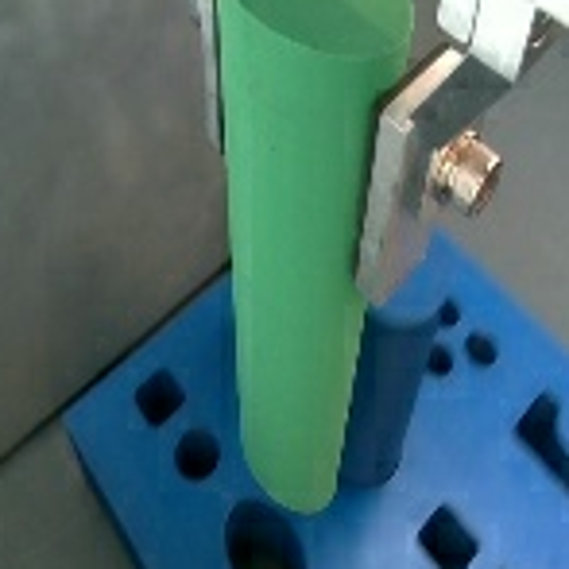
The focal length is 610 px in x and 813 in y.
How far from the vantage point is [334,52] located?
118mm

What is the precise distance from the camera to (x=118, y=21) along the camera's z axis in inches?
14.86

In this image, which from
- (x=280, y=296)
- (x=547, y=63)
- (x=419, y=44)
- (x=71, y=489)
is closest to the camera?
(x=280, y=296)

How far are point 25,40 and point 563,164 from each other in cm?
40.5

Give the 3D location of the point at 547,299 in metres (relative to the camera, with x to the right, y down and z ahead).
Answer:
(0.183, 0.008, 0.425)

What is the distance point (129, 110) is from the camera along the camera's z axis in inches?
15.05

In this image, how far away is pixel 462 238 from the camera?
450 mm

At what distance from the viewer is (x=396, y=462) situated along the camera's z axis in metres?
0.292

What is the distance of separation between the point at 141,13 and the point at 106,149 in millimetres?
70

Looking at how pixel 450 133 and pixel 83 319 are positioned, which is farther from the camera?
pixel 83 319

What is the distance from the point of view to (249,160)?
5.63 inches

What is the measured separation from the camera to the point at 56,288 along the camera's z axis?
0.359 meters

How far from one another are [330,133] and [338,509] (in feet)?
0.628

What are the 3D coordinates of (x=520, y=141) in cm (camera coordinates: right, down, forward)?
(19.5, -8.9, 50.7)

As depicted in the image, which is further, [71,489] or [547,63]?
[547,63]

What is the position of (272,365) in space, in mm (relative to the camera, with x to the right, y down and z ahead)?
(-3, 18, 178)

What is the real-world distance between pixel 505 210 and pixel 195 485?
11.69 inches

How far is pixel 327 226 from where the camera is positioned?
5.81 inches

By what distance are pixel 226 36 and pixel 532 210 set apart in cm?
39.3

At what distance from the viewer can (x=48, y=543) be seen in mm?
325

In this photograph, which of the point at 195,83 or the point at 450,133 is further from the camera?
the point at 195,83

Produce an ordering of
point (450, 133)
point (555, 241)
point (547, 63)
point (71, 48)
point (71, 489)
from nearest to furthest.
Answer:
1. point (450, 133)
2. point (71, 489)
3. point (71, 48)
4. point (555, 241)
5. point (547, 63)

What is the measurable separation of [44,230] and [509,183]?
0.345m
